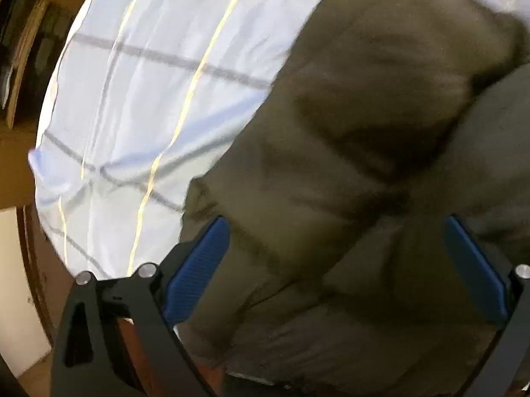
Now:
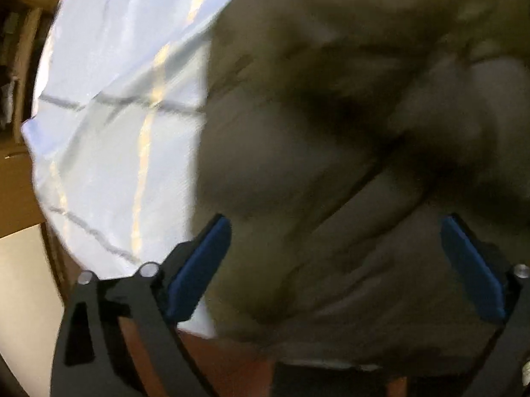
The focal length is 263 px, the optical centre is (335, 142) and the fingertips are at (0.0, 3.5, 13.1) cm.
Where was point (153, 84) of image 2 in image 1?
[148, 178]
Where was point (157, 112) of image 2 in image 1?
[150, 198]
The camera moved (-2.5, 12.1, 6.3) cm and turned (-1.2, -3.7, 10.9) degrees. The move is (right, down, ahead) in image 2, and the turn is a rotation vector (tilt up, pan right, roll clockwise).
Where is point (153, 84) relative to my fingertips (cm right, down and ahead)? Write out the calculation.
Match in image 1: (148, 178)
Lens distortion: too large to triangulate
Depth by eye: about 18.3 cm
Right of the camera: about -15.6 cm
Down from the camera: about -5.0 cm
Offset = (right, down, depth) - fingertips = (-15.6, -5.0, 18.3) - (0.0, 3.5, 13.1) = (-15.6, -8.5, 5.2) cm
Would the fingertips close on that exact spot? no
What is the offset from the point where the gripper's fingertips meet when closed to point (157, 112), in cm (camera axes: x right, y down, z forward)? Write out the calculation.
Match in image 1: (150, 198)
Lens distortion: too large to triangulate
Depth by eye: about 18.5 cm
Right of the camera: about -15.1 cm
Down from the camera: about -2.6 cm
Offset = (right, down, depth) - fingertips = (-15.1, -2.6, 18.5) - (0.0, 3.5, 13.1) = (-15.1, -6.1, 5.4) cm
Would the fingertips close on that exact spot? no
